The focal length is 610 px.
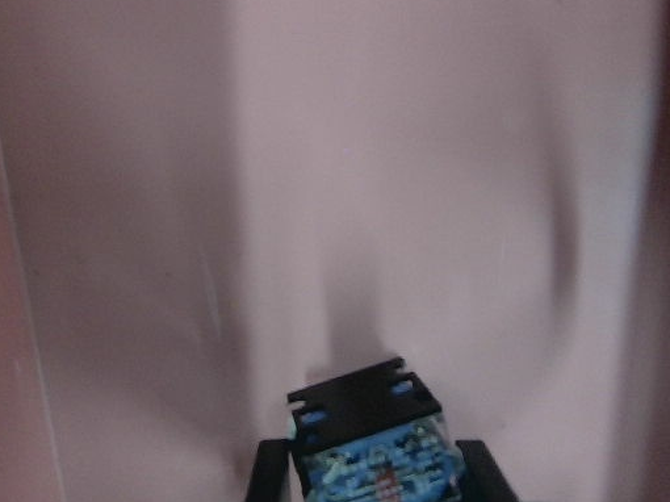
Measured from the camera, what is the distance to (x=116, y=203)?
151 mm

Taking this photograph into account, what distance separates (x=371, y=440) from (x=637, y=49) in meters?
0.111

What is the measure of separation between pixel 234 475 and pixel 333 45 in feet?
0.396

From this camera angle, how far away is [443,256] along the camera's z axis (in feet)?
0.523

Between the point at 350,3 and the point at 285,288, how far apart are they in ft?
0.235

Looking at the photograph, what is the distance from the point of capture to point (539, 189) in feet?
0.509

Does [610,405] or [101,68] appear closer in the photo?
[101,68]

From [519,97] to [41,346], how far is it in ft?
0.454

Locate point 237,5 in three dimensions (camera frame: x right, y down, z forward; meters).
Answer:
(-0.023, -0.057, 0.141)

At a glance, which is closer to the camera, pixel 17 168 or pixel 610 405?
pixel 17 168

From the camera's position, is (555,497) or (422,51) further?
(555,497)

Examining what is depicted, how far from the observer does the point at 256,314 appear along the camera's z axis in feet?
0.532

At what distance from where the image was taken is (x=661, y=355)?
169 millimetres

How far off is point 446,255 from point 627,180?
0.160ft

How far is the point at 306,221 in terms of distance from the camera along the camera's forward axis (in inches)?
6.14

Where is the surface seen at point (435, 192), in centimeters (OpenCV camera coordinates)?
(2.5, -1.5, 15.5)

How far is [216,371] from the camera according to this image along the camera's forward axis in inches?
6.53

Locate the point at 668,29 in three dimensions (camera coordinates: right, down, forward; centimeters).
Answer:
(7.9, -5.2, 14.5)

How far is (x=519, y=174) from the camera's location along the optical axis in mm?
154

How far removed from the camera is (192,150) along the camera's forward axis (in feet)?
0.490

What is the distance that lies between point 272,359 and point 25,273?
0.222 feet
